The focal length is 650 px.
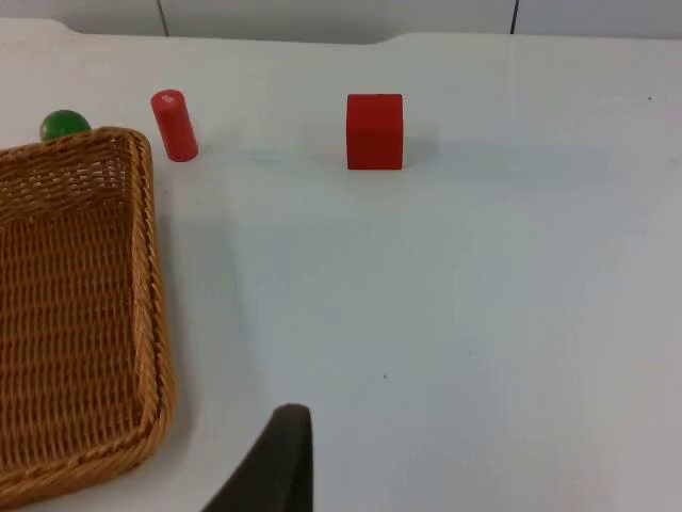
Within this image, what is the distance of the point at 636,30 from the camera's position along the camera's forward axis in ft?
2.316

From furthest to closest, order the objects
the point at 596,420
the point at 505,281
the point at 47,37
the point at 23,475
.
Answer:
1. the point at 47,37
2. the point at 505,281
3. the point at 596,420
4. the point at 23,475

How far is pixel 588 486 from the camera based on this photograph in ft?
1.270

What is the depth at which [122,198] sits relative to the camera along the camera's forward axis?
0.548 m

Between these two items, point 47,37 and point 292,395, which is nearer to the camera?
point 292,395

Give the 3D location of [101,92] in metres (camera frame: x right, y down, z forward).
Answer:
(-0.248, -0.190, 0.683)

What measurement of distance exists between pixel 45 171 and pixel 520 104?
0.435 meters

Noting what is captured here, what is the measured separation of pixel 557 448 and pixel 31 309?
1.234ft

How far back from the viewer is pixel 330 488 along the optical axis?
395 millimetres

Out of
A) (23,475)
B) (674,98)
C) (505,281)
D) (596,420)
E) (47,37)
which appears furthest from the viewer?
(47,37)

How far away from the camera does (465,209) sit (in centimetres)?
54.5

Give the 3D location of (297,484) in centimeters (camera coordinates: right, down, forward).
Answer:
(-0.6, 2.9, 9.1)

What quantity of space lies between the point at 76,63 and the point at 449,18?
1.365 ft

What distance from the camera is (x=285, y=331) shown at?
0.472 metres

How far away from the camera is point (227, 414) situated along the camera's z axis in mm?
430

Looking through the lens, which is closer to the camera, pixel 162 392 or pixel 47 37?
pixel 162 392

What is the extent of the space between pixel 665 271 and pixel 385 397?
237 mm

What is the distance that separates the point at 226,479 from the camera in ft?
1.317

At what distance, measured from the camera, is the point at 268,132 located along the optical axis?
0.627 meters

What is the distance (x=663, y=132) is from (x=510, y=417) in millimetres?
341

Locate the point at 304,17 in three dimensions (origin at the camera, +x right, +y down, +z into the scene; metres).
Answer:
(-0.041, -0.298, 0.757)

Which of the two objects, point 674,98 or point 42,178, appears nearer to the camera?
point 42,178

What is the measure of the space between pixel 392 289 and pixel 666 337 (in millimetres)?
192
